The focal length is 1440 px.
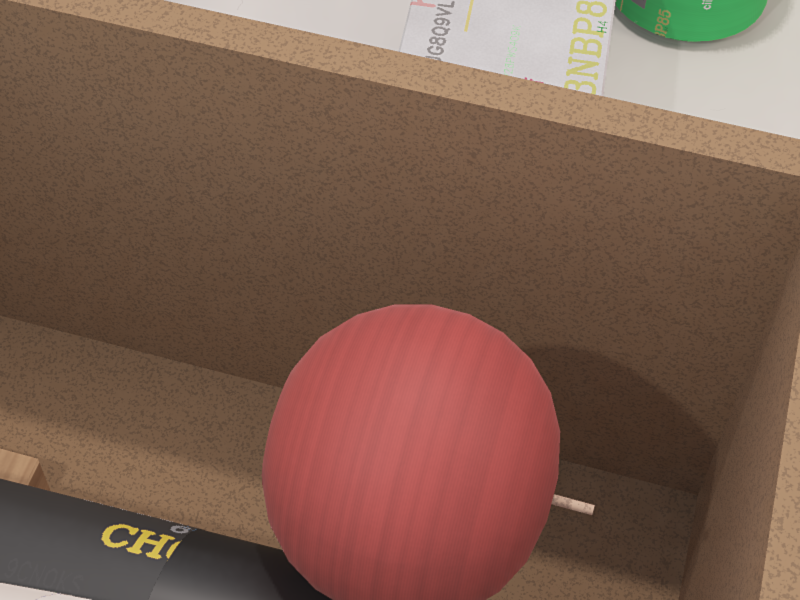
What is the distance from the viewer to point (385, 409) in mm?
322

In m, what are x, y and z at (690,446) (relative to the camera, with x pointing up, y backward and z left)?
(-0.048, -0.475, -0.096)

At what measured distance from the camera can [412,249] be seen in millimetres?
433

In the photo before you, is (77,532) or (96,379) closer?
(77,532)

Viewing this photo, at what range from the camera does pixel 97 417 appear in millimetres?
512

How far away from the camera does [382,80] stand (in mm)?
380

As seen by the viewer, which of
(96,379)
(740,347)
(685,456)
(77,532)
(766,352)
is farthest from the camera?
(96,379)

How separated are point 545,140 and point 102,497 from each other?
0.693 feet

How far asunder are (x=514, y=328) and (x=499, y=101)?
9.6 cm

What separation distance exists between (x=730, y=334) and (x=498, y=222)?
7.7 cm

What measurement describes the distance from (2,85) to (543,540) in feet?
0.749

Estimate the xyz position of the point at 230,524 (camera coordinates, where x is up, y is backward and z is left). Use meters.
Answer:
(-0.076, -0.488, 0.057)

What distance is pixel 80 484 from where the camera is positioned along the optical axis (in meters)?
0.496

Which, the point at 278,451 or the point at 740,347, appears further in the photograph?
the point at 740,347

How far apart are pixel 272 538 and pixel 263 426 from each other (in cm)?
4.4

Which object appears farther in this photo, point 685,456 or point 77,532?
point 685,456

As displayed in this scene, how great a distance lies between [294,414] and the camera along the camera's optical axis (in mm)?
334

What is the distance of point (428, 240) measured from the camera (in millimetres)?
427

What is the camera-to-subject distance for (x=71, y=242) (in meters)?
0.483

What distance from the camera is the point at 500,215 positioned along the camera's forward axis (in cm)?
40.9

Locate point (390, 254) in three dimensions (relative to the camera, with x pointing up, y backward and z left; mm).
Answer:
(14, -438, 3)

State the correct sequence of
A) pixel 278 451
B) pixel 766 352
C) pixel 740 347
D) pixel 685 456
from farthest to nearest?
pixel 685 456
pixel 740 347
pixel 766 352
pixel 278 451
